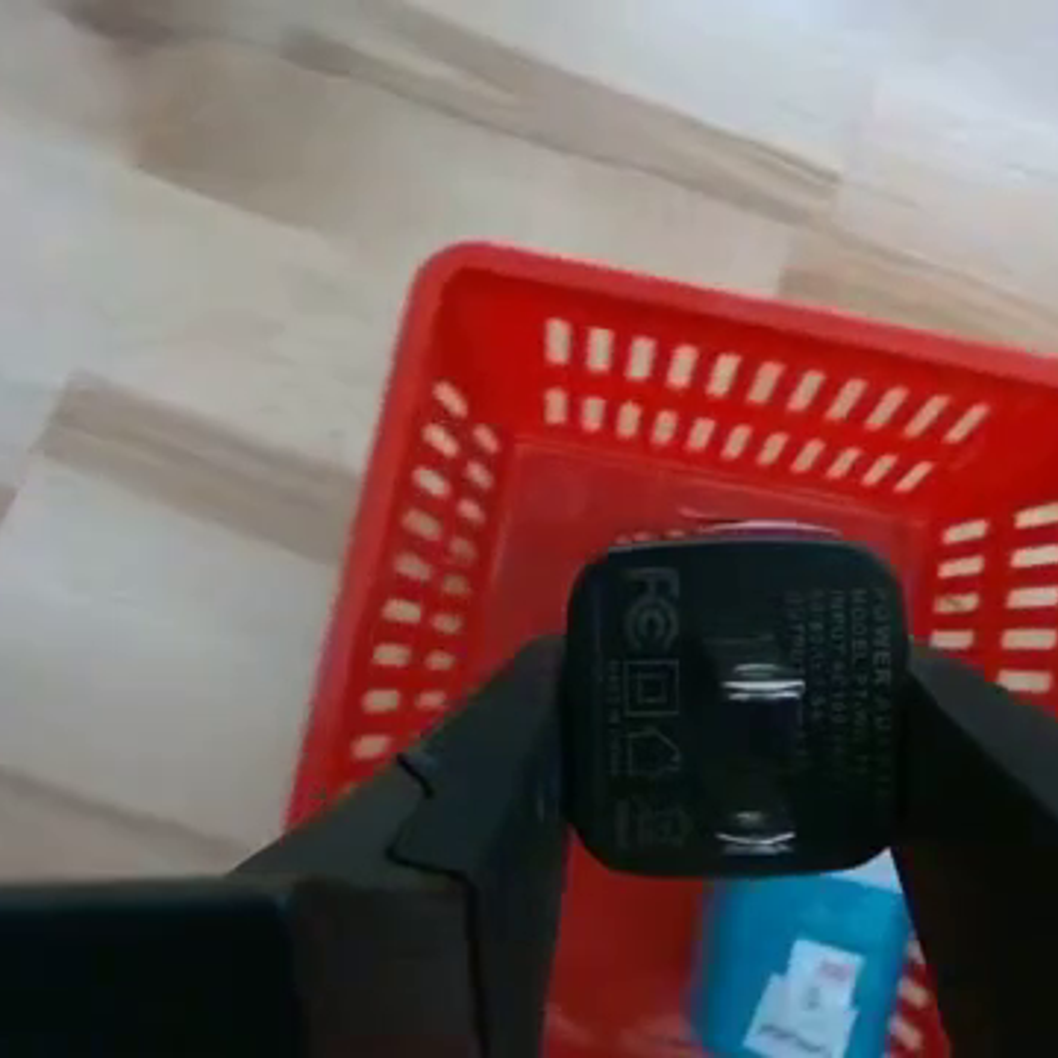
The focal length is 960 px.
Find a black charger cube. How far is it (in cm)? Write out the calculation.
Position in the image: (733, 706)
Edge pixels: (734, 536), (734, 877)
Span in the image = 877 - 536 = 341 px
Actual span ≈ 3.2 cm
Depth = focal length × actual span / span in the image = 960 × 3.2 / 341 = 9.0 cm
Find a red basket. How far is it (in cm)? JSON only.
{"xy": [501, 559], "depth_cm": 19.1}
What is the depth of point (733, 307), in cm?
14.5
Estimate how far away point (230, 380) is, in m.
0.196
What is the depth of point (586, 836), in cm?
9.1
